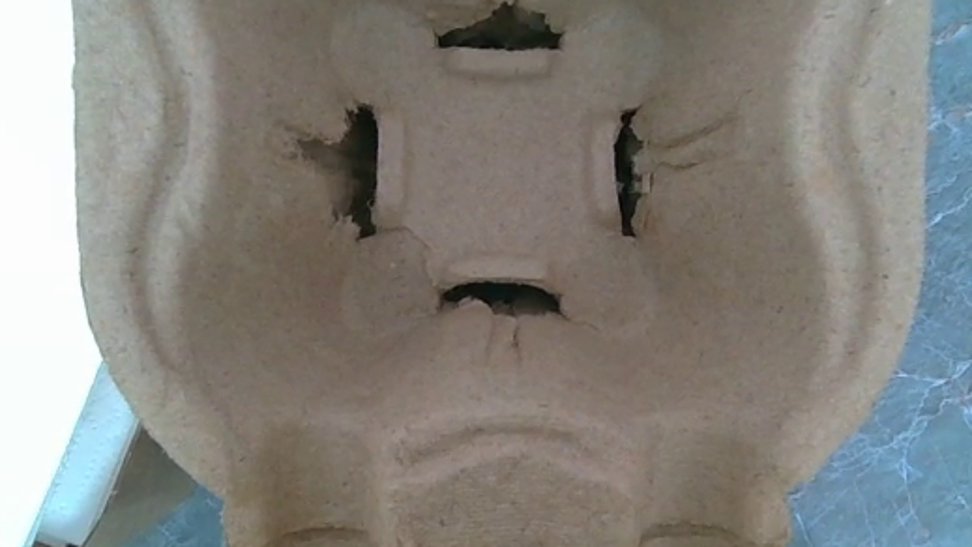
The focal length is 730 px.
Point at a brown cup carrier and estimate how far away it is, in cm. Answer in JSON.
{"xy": [502, 220], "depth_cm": 12.5}
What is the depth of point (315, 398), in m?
0.098
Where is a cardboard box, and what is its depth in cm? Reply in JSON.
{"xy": [152, 486], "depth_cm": 15.6}
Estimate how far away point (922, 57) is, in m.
0.090
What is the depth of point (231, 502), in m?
0.090
